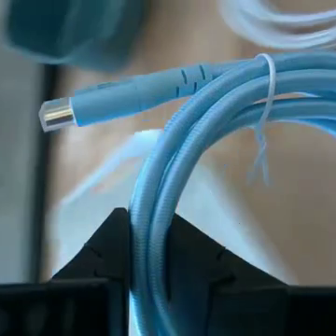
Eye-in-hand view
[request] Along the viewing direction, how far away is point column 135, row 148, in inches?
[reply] It's 12.6 in away.
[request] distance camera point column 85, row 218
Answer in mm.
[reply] The depth is 352 mm.
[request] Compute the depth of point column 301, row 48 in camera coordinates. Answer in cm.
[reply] Somewhere near 24.7 cm.
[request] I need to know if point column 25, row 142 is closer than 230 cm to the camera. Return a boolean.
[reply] true
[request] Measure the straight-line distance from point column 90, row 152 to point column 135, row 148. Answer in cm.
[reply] Around 6.5 cm.
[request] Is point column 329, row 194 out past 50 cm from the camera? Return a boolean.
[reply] false
